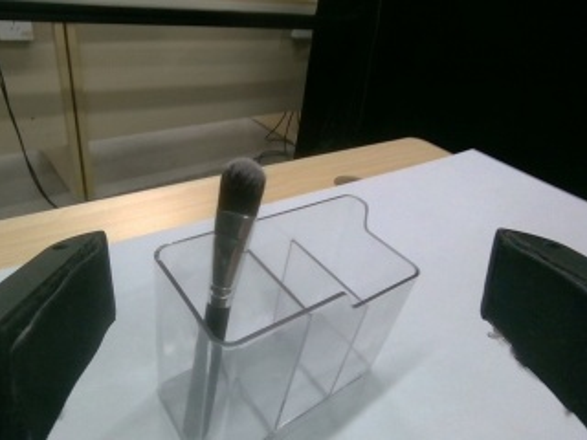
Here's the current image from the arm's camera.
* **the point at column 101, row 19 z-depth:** 83.4 centimeters
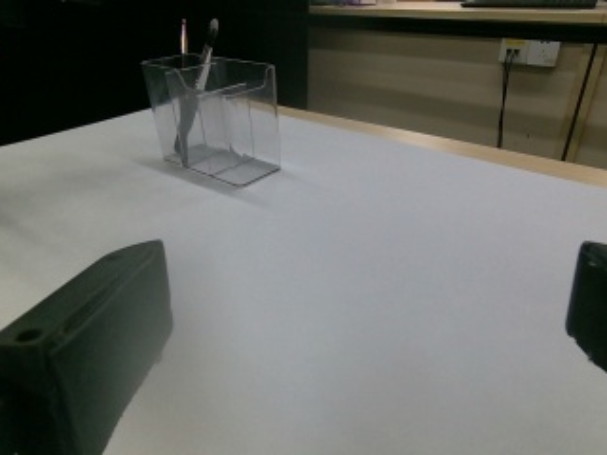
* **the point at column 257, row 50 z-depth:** 121.4 centimeters
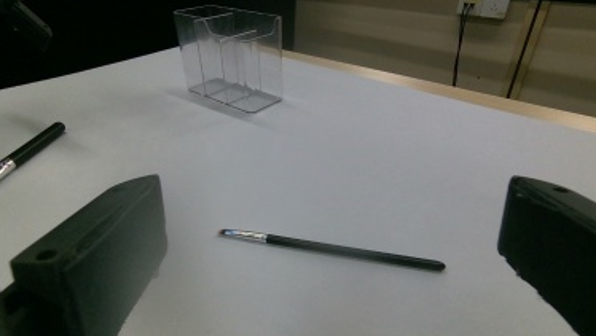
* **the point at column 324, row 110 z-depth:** 41.5 centimeters
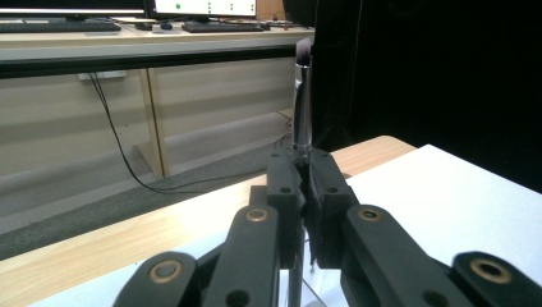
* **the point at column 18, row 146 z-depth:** 104.5 centimeters
